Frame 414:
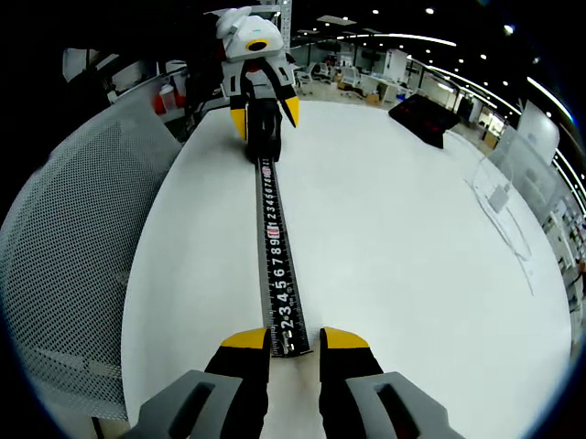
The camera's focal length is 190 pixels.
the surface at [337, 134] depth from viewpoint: 12 inches
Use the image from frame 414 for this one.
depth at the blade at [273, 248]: 6 inches
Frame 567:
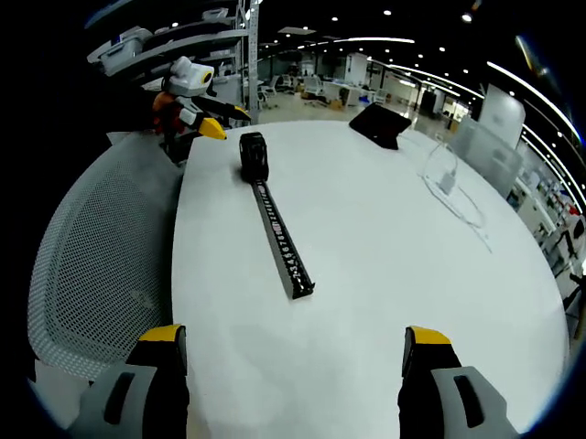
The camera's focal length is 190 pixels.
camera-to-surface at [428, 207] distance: 13 inches
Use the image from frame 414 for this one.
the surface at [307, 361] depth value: 4 inches
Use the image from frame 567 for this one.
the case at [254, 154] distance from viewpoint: 13 inches
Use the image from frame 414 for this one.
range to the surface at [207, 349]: 4 inches
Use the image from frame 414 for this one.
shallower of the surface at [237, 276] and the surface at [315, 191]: the surface at [237, 276]
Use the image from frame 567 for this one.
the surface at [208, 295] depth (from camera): 8 inches
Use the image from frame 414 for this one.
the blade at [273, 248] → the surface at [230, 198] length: 3 inches
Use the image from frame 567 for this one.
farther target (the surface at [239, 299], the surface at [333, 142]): the surface at [333, 142]
